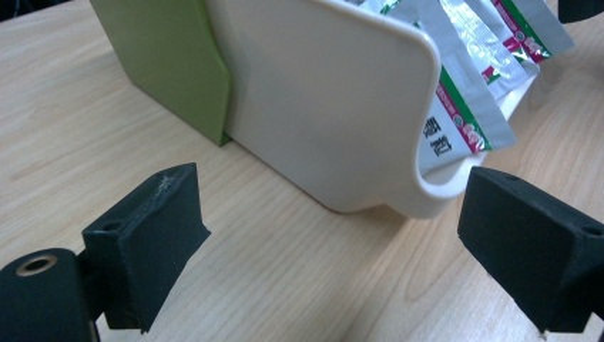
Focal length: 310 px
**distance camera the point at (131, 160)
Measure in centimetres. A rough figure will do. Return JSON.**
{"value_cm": 20}

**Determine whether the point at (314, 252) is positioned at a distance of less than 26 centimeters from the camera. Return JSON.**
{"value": true}

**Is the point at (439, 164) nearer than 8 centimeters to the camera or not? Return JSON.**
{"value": false}

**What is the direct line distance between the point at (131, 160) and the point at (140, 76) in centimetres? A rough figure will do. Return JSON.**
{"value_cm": 7}

